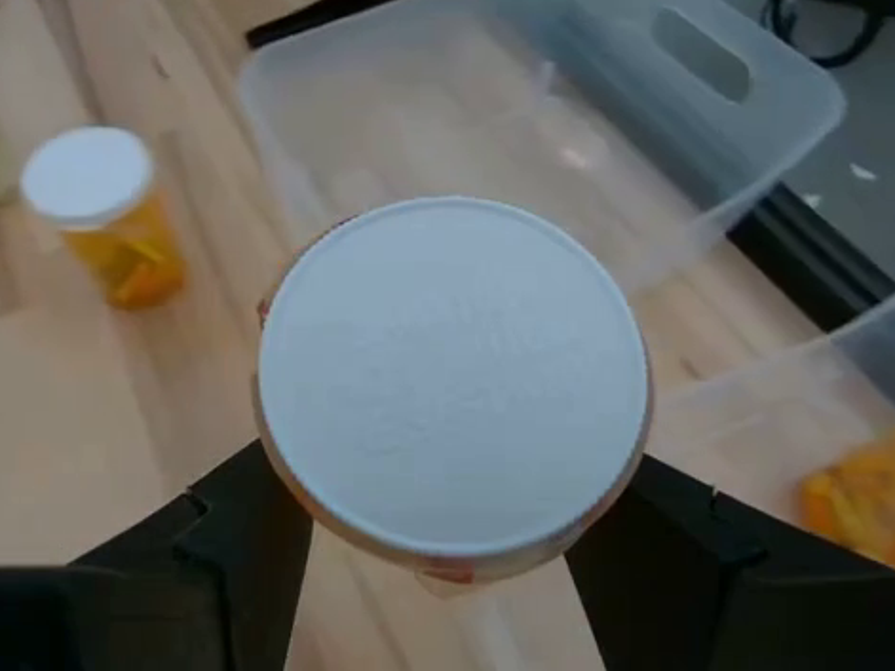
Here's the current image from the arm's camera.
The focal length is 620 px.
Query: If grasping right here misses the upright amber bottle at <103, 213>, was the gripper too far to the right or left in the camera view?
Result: Right
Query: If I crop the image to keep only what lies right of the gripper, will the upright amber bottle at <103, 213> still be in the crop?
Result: No
